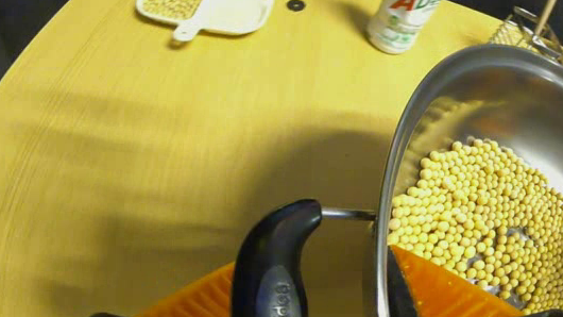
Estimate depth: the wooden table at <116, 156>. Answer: Roughly 25.3 cm.
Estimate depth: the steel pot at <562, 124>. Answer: Roughly 20.2 cm.
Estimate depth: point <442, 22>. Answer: Roughly 46.4 cm.
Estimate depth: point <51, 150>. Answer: Roughly 23.6 cm.
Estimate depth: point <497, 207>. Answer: Roughly 20.0 cm.
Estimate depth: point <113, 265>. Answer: Roughly 21.2 cm.
